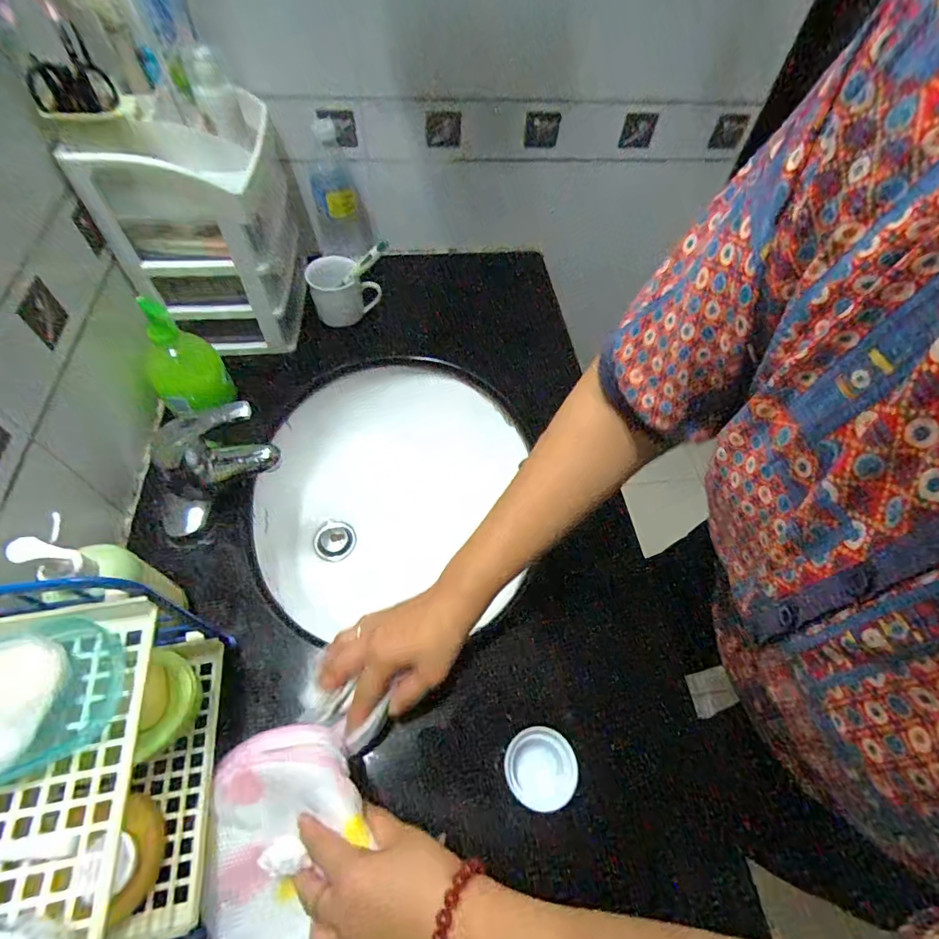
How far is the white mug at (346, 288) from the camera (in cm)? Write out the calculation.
Endpoints: (308, 291), (382, 291)
Real span ~ 11.3 cm
Span in the image = 382 - 308 = 74 px
Focal length ~ 480 px
Depth = focal length * real span / span in the image = 480 * 11.3 / 74 = 73.3 cm
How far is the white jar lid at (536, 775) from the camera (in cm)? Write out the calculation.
Endpoints: (542, 726), (542, 814)
Real span ~ 7.5 cm
Span in the image = 814 - 726 = 88 px
Depth = focal length * real span / span in the image = 480 * 7.5 / 88 = 40.9 cm
